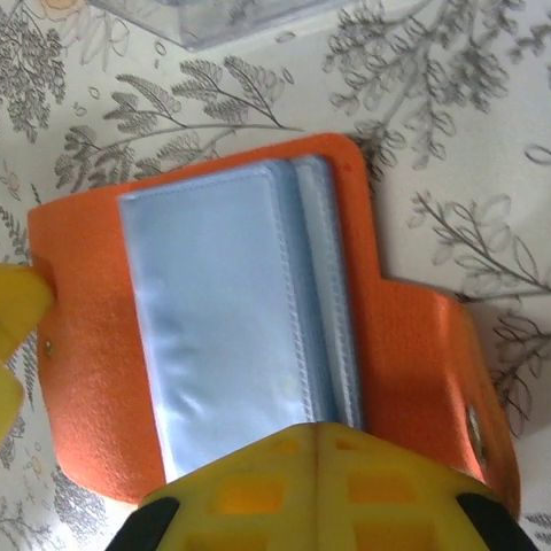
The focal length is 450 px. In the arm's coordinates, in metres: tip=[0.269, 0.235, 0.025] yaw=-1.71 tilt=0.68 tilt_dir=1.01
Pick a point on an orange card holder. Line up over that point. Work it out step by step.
Orange card holder: pixel (431, 402)
Where the gripper would land: (352, 418)
Offset right in the image ≈ 0.020 m
Offset up in the image ≈ 0.011 m
Image right, in the arm's axes = (cos(yaw), sin(yaw)) = (cos(-1.71), sin(-1.71)) = (-0.139, -0.990)
Image up, in the arm's axes = (-sin(yaw), cos(yaw)) = (0.990, -0.139)
Move = offset right × image right + offset up × image up = 0.020 × (-0.139, -0.990) + 0.011 × (0.990, -0.139) = (0.008, -0.021) m
New position = tip + move = (0.269, 0.235) + (0.008, -0.021) = (0.277, 0.214) m
Distance to move = √(0.008² + (-0.021)²) = 0.022 m
Lined up to begin with (within 0.02 m)? 0.022 ≥ 0.02, so no
